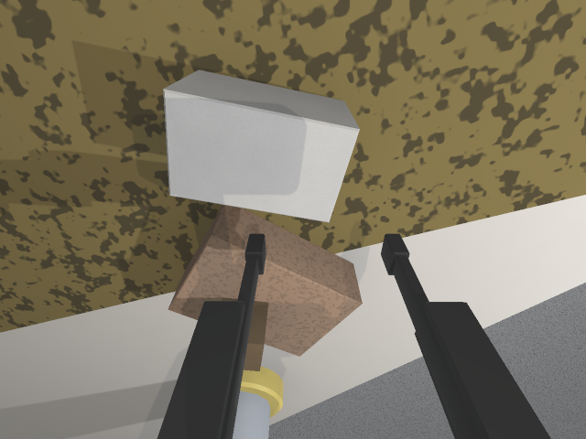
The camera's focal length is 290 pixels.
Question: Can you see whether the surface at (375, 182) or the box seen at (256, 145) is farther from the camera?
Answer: The surface at (375, 182).

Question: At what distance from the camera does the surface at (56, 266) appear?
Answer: Approx. 0.22 metres.

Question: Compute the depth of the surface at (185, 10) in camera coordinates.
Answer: Approx. 0.13 metres.

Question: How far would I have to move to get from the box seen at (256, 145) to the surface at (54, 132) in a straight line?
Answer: Approx. 0.13 metres.

